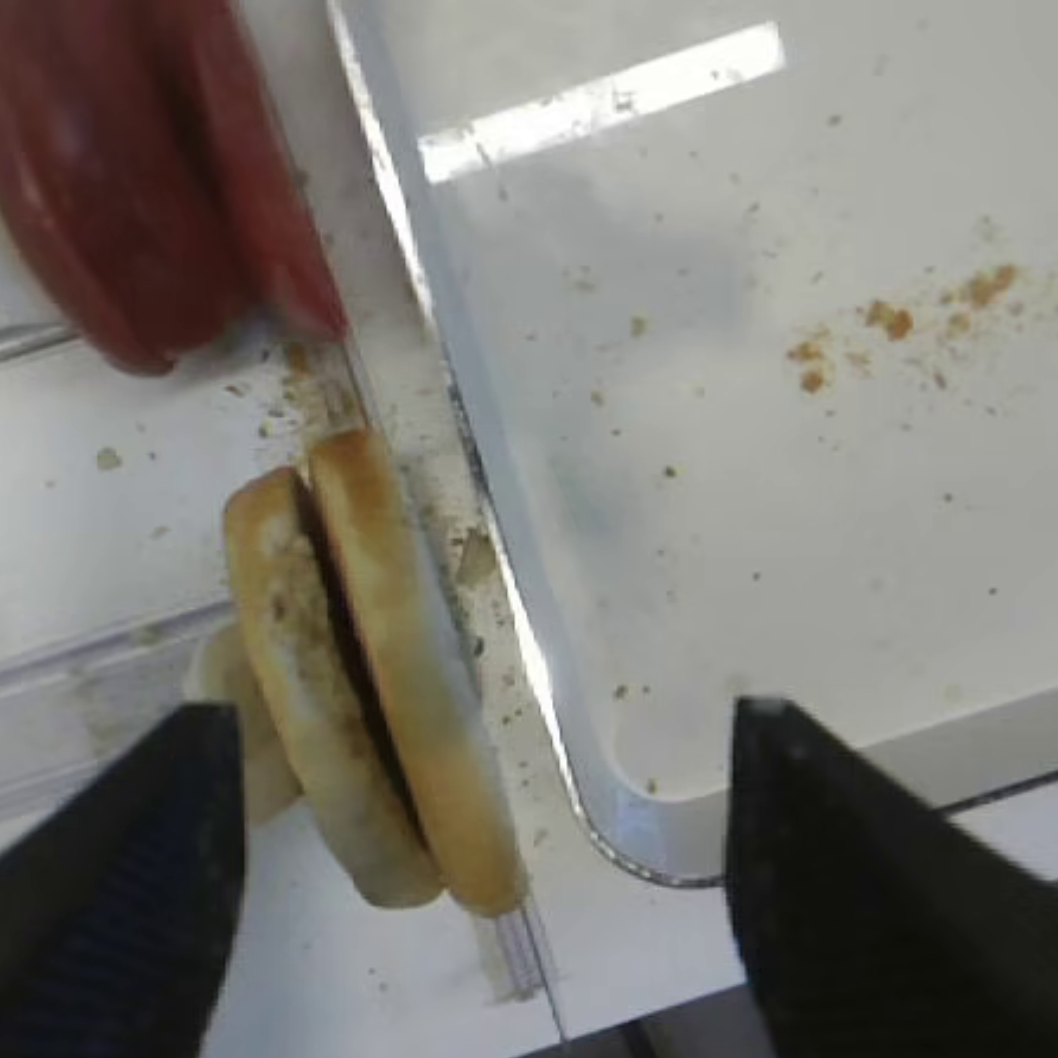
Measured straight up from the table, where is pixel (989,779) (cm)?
2.3 centimetres.
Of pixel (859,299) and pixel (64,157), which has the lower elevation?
Pixel (859,299).
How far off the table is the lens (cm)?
27.2 centimetres.
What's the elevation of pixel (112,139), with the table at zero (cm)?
5.4 centimetres.
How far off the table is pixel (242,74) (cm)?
6.3 centimetres.
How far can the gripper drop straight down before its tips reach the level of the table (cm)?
15.6 centimetres.
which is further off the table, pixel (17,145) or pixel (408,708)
Pixel (408,708).
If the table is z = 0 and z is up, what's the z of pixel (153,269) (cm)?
4.9 centimetres.
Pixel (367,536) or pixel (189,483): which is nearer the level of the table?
Pixel (189,483).
